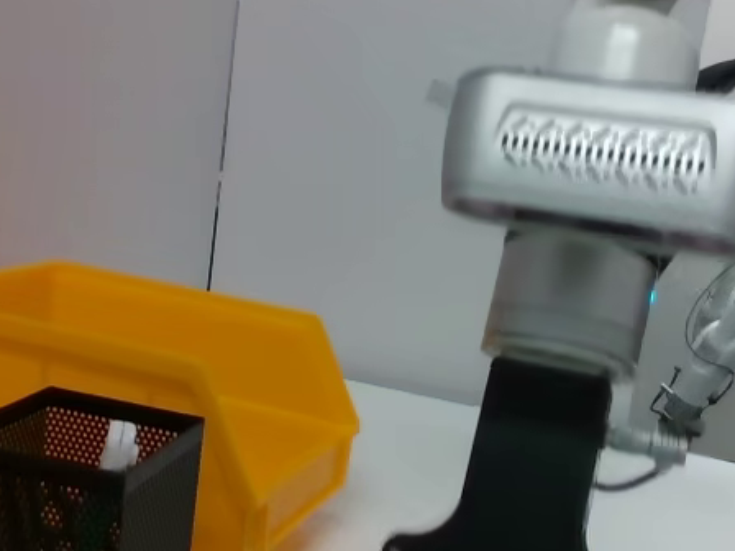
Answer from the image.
<question>Could you estimate how far the point at (407, 112) is from the camera? Report lengths in inches. Round it. Digits only.</question>
<answer>34</answer>
<question>Report the depth value at the point at (155, 53). Report lengths in inches. Round it. Digits only.</question>
<answer>31</answer>
<question>Depth estimate for the point at (678, 409), please. Report lengths in inches. Round it. Digits only.</question>
<answer>80</answer>
<question>I need to know: is the point at (243, 179) nearer the camera than the point at (187, 305) is? (yes/no)</question>
<answer>No.</answer>
<question>How far are the point at (169, 220) and the point at (187, 305) from each other? Report lengths in inches. Round it. Digits only.</question>
<answer>10</answer>
<question>Please report the distance between the lens and the point at (169, 220). Report lengths in inches. Round it. Digits only.</question>
<answer>33</answer>
<question>dist the point at (155, 53) to the point at (48, 13)? Report lengths in inches. Round it. Digits only.</question>
<answer>5</answer>
<question>How far do you reckon the point at (243, 179) is from the point at (407, 112)? Report lengths in inches. Round it. Digits only.</question>
<answer>6</answer>
